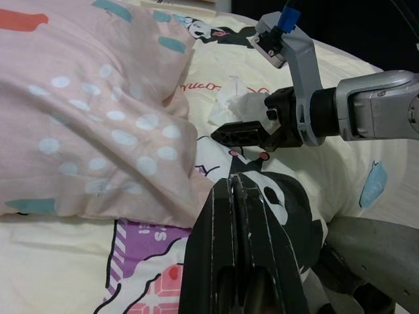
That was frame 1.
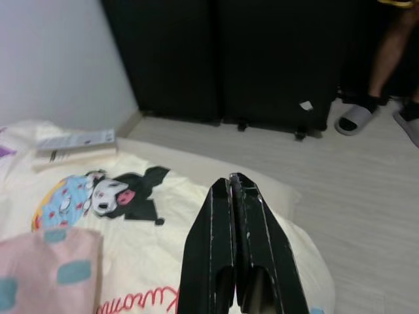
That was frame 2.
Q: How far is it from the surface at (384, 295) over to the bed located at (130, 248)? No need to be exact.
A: 79 cm
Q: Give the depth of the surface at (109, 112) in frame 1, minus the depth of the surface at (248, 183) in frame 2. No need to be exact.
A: 10 cm
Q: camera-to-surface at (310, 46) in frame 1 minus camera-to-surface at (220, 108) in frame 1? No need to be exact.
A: -12 cm
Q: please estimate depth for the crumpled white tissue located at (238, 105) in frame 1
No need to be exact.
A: 36 cm
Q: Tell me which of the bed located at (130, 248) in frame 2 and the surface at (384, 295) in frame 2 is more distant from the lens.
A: the surface at (384, 295) in frame 2
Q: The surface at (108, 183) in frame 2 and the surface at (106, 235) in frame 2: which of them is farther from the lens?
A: the surface at (108, 183) in frame 2
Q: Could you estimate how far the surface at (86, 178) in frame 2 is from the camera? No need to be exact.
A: 58 cm
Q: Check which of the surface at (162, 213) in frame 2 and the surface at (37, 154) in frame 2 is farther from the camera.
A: the surface at (37, 154) in frame 2
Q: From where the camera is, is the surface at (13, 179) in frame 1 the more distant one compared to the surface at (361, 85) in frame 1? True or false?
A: false
